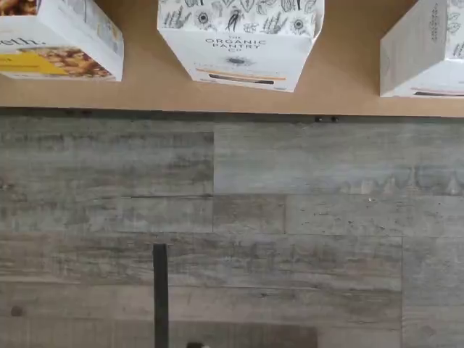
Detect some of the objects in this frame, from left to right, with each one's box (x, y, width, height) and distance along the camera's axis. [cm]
white yellow cereal box: [0, 0, 124, 81], 36.3 cm
white patterned box: [157, 0, 167, 92], 34.9 cm
white patterned box: [381, 0, 83, 98], 36.8 cm

